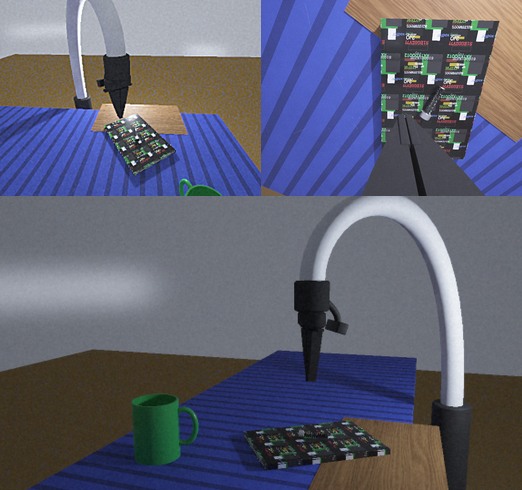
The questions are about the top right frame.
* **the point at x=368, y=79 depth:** 0.215 m.
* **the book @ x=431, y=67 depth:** 0.196 m.
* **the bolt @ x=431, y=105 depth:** 0.203 m.
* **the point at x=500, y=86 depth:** 0.217 m.
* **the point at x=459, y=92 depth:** 0.209 m.
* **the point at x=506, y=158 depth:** 0.269 m.
